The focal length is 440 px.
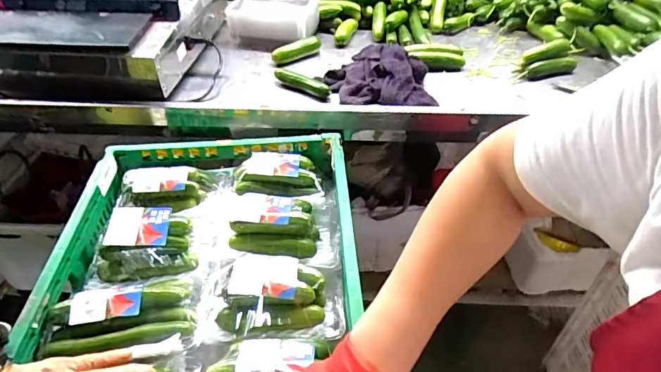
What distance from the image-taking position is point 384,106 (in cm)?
77.2

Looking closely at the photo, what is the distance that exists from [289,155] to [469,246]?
0.402 meters

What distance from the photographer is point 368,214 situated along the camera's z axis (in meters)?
1.056

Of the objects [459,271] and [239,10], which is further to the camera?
[239,10]

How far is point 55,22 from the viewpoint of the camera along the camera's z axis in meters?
0.876

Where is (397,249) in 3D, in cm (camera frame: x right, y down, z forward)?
(18.1, 17.1, 118.7)

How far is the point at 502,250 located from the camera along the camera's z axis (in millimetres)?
386

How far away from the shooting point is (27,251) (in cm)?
113.6

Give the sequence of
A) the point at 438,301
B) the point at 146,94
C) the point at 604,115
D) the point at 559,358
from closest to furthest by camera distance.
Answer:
1. the point at 604,115
2. the point at 438,301
3. the point at 146,94
4. the point at 559,358

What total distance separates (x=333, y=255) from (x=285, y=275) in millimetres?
101

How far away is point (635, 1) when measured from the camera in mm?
943

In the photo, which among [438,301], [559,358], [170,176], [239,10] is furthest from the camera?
[559,358]

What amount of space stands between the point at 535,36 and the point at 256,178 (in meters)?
0.762

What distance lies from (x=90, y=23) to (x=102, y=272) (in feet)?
1.777

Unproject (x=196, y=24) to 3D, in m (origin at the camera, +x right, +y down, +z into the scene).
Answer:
(-0.318, -0.384, 1.038)

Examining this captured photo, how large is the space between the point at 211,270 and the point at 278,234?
4.38 inches

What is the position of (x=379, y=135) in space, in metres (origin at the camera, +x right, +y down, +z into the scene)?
(0.090, -0.092, 0.804)

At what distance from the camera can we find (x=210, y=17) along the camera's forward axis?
1.085 meters

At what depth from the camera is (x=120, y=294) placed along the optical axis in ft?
1.756

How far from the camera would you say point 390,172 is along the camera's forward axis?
1.113 metres

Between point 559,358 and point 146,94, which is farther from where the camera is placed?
point 559,358

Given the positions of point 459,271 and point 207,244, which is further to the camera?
point 207,244

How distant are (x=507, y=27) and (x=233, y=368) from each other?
0.973m
